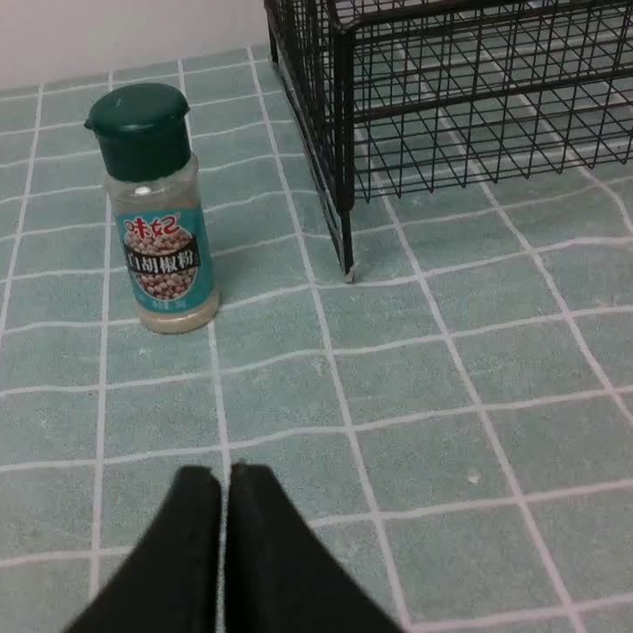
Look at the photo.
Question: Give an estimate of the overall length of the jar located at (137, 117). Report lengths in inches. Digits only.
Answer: 4.1

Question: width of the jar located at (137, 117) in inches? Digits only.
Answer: 1.3

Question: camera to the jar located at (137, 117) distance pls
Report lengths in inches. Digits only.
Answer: 11.1

